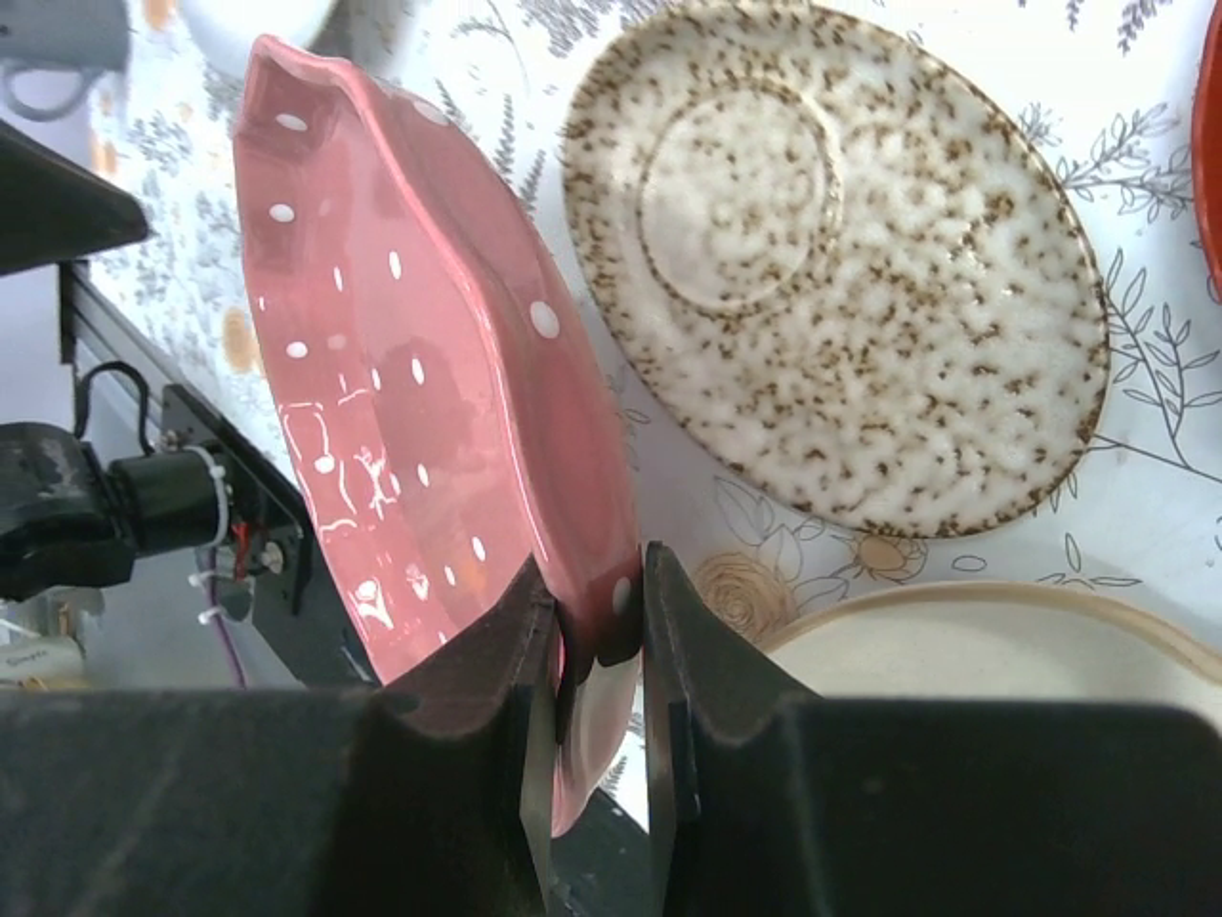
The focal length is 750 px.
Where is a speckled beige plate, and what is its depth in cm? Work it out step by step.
Location: (837, 262)
Opposite edges: (617, 42), (1057, 482)
Size in the image = √((1057 − 617)² + (482 − 42)²) = 622 px
Actual size ≈ 17.1 cm
Distance = focal length × actual size ÷ size in the image = 750 × 17.1 ÷ 622 = 20.6 cm
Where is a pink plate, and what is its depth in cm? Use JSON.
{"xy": [451, 425], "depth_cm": 19.2}
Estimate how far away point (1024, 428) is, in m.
0.178
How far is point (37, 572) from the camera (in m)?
0.387
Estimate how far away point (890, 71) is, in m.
0.184
